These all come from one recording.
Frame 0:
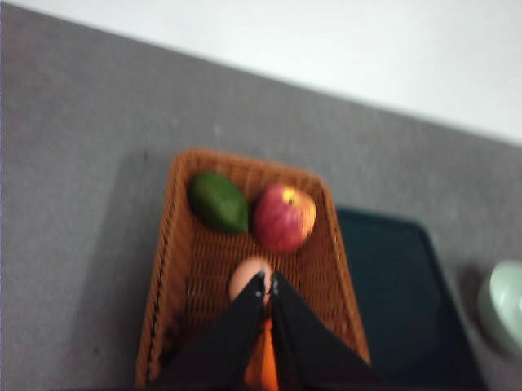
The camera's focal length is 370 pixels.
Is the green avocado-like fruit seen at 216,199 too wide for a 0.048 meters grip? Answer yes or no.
yes

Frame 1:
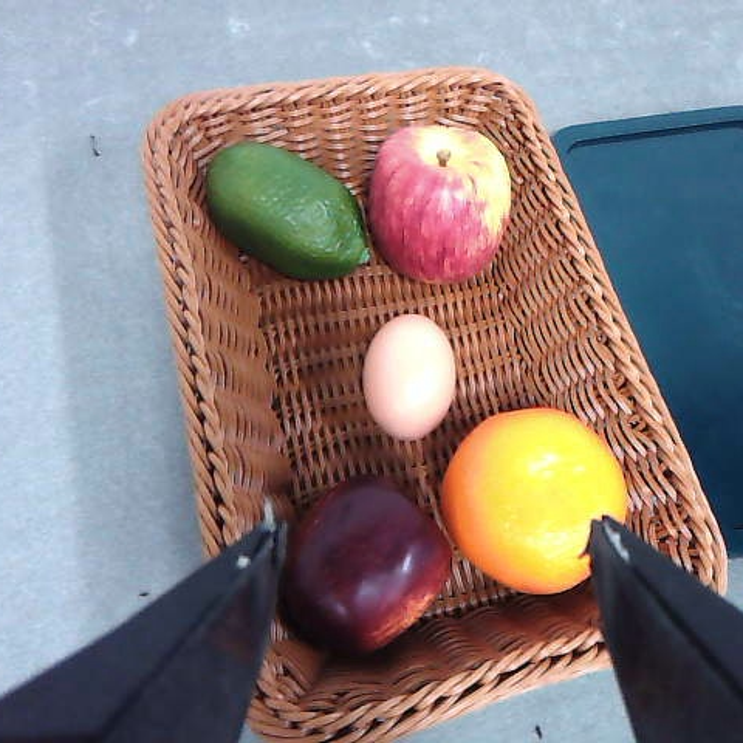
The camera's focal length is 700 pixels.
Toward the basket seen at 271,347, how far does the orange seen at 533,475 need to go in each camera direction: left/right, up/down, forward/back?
left 0.122 meters, up 0.054 meters, forward 0.073 meters

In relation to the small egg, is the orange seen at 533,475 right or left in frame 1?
right

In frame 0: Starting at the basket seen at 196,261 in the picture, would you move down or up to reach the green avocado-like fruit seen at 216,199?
up

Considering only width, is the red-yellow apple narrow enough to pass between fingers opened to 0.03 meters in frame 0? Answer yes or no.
no

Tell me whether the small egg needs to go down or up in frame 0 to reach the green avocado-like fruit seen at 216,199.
up

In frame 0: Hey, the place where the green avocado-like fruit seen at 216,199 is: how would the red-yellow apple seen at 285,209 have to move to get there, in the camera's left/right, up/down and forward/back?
left 0.075 meters, up 0.011 meters, forward 0.003 meters

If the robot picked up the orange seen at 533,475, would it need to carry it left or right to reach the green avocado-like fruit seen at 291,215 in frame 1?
left

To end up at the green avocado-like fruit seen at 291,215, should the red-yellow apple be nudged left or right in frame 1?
left

